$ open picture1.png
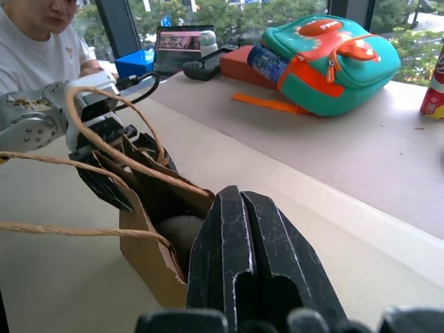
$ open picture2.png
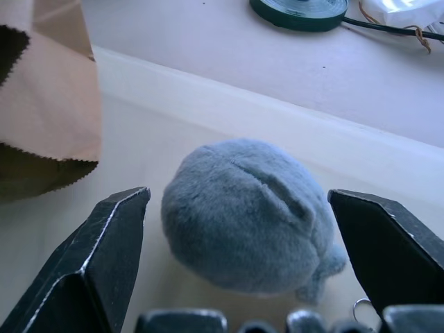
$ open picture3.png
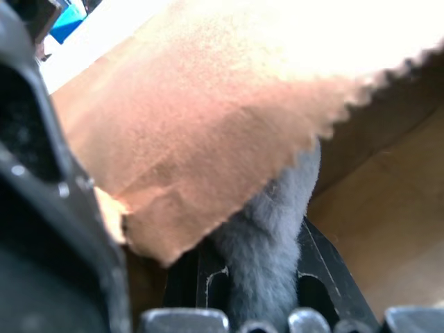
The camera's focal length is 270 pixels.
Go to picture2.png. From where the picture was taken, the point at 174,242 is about 0.094 m away.
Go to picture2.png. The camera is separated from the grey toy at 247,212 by 0.088 m.
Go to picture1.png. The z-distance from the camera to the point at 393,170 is 0.362 m.
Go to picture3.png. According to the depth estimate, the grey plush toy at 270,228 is 0.061 m from the camera.
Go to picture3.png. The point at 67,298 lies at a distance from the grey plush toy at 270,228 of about 0.043 m.
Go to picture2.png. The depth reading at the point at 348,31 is 0.279 m.
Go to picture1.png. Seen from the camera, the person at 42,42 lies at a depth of 0.816 m.
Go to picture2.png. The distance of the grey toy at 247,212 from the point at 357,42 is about 0.268 m.
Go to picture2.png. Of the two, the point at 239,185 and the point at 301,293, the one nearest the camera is the point at 239,185.
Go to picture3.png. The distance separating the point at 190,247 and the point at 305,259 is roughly 0.026 m.
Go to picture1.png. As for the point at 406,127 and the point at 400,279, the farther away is the point at 406,127.
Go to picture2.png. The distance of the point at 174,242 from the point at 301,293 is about 0.059 m.
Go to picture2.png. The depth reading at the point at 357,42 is 0.272 m.
